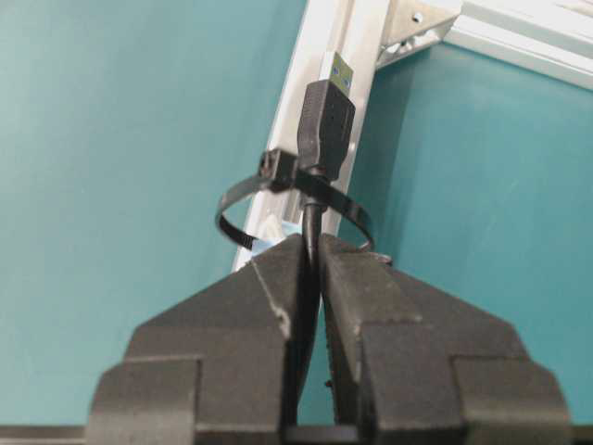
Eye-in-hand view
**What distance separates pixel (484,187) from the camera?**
24.3 centimeters

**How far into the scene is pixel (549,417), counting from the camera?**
6.5 centimeters

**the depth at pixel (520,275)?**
23.4 centimeters

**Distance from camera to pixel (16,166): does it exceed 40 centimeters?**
no

